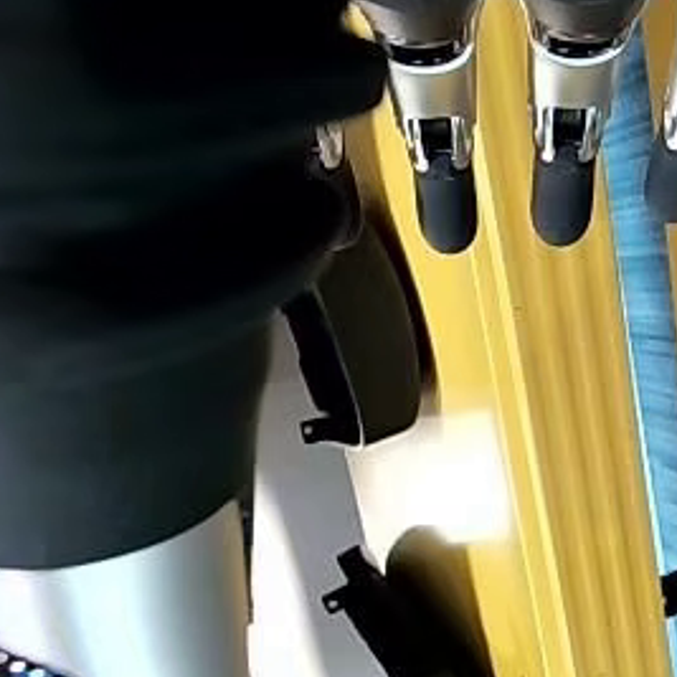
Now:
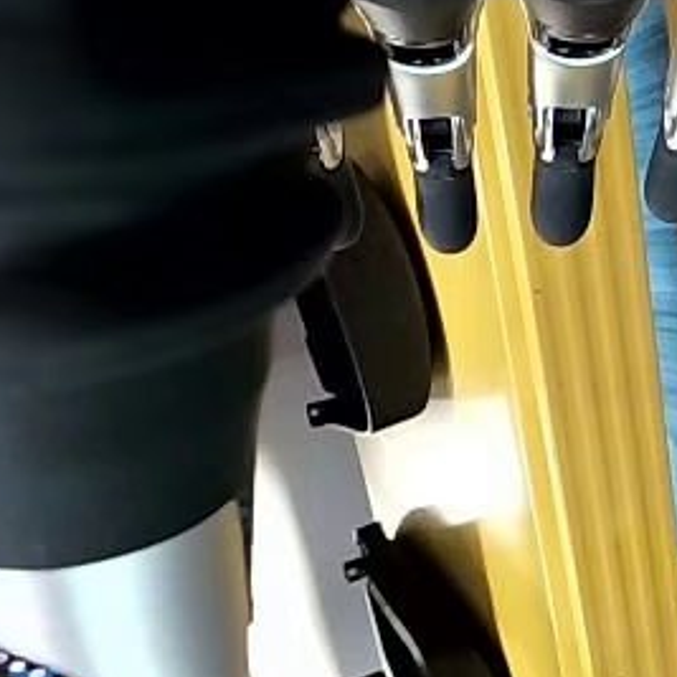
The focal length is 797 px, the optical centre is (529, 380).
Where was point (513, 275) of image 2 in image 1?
[495, 294]
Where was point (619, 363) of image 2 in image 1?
[598, 380]
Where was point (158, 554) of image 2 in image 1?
on the gripper
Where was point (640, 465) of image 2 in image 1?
[618, 475]
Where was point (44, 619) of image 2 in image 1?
on the gripper
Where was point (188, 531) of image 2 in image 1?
on the gripper
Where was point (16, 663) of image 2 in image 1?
on the gripper
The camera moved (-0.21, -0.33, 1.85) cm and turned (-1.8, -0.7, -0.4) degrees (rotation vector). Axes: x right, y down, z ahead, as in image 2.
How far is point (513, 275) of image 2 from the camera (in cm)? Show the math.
In image 1: (495, 294)
Lens distortion: small
Corrected for the turn = (495, 294) rotated by (1.8, 0.7, 0.4) degrees = (505, 268)
Disparity in x = 505 - 513 = -8 px, too small to triangulate
Estimated depth ≈ 24.0 cm
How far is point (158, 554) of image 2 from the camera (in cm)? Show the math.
In image 1: it moves with the camera, so can't triangulate
Estimated depth ≈ 6.7 cm
